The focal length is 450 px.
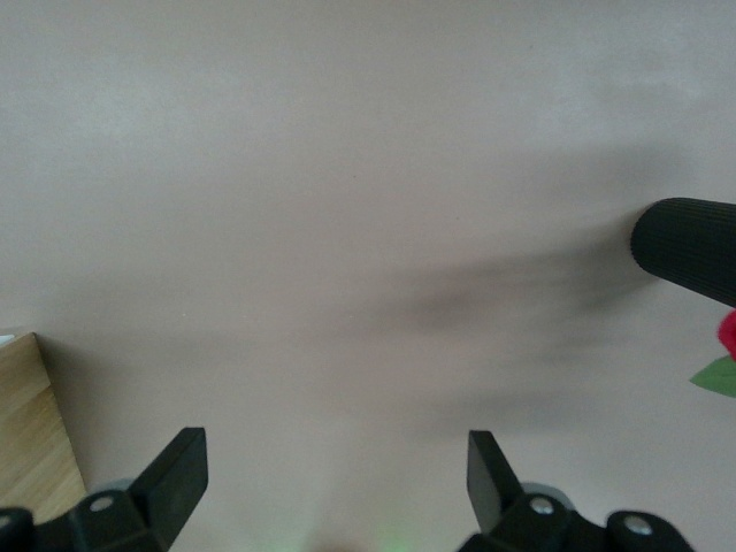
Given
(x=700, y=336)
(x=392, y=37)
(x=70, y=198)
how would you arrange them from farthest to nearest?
(x=700, y=336), (x=70, y=198), (x=392, y=37)

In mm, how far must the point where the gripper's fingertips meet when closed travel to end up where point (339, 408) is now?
453

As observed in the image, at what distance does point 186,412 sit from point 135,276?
0.640 ft

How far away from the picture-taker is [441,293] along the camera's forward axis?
1.836ft

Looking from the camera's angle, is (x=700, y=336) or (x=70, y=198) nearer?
(x=70, y=198)

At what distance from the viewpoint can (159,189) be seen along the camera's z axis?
0.521m

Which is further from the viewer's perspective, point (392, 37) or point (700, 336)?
point (700, 336)

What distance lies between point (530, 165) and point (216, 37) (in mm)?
380

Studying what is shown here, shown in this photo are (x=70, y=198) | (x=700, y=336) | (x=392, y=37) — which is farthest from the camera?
(x=700, y=336)

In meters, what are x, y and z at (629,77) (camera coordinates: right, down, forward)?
(0.292, -0.226, 0.497)

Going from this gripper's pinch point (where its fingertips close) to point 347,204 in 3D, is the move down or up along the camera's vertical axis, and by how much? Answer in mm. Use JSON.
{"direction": "up", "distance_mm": 147}

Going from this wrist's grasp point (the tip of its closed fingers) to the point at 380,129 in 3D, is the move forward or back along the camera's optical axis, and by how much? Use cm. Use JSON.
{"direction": "forward", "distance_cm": 34.4}

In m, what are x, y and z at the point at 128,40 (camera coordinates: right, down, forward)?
(-0.264, -0.258, 0.480)

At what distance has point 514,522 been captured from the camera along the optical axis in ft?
0.325

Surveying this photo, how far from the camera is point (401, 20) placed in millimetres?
478

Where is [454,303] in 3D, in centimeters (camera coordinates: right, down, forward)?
(10.6, 3.2, 56.3)

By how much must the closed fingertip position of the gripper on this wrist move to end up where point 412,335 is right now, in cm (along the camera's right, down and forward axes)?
(6.4, 1.4, 41.0)

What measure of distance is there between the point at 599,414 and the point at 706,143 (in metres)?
0.367

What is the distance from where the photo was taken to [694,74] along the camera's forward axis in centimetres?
49.7

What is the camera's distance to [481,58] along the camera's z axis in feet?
1.606

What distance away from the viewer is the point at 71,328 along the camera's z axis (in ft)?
1.852

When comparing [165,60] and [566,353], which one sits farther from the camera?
[566,353]

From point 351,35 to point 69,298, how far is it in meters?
0.466

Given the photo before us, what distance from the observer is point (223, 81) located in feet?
1.613

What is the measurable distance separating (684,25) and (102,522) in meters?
0.649

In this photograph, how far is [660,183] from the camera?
1.732ft

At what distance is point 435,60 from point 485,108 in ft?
0.255
